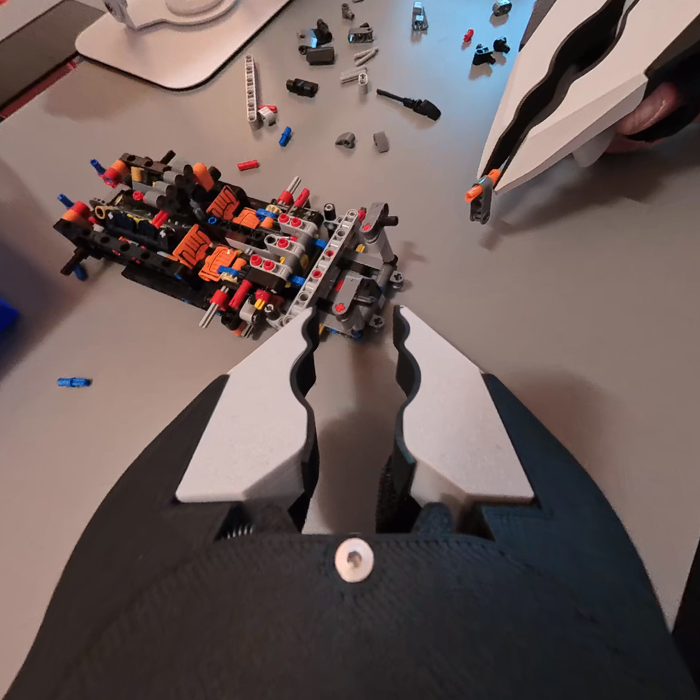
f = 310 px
Along the camera's viewing axis, pixel 111,193 is 0.247m out.
The photo places the table at pixel 549,332 at a depth of 0.182m.
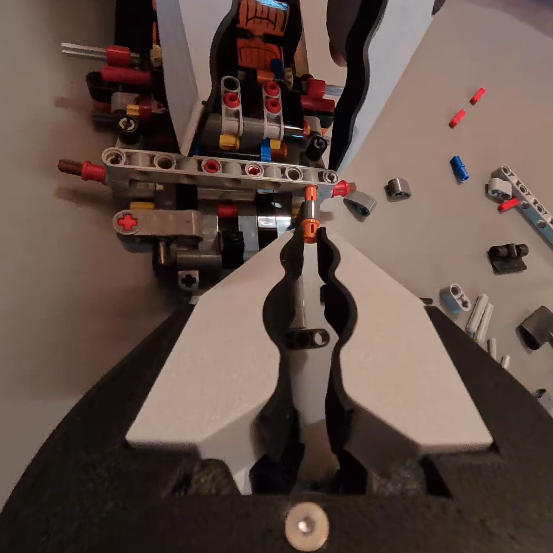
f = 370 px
Along the camera's viewing axis, pixel 376,410 is 0.068m out.
The photo places pixel 33,128 at a depth of 0.155m.
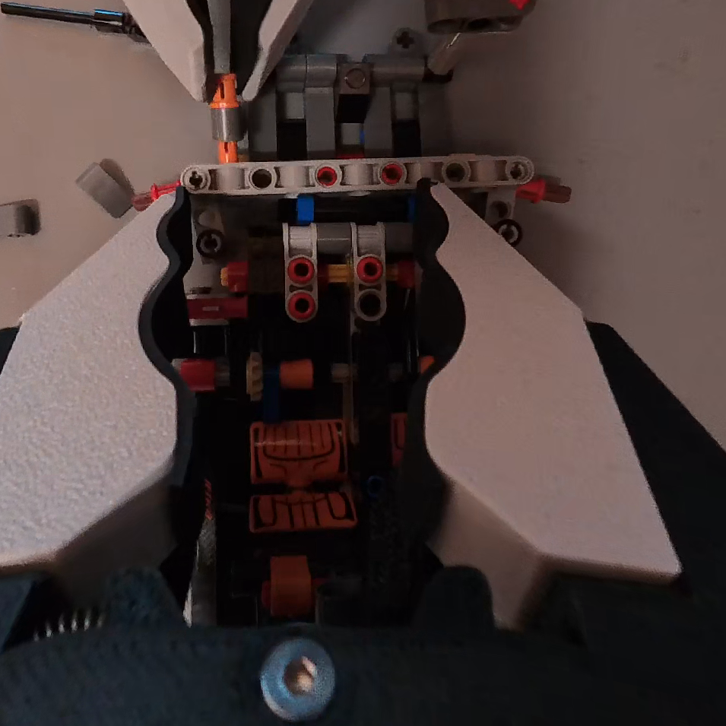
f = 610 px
Along the camera's viewing axis, the partly built lego model at pixel 304,377 is 0.147m out.
The photo places the light grey holed beam at pixel 356,175 at a depth of 0.147m.
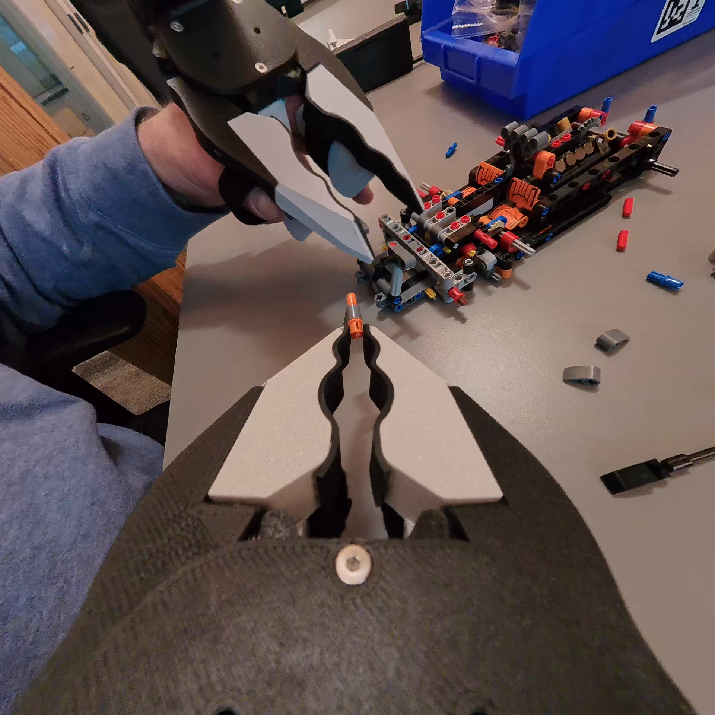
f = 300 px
Along the camera's viewing axis, the blue bin at pixel 542,58 is 0.251m out.
The photo places pixel 474,504 at a depth of 0.063m.
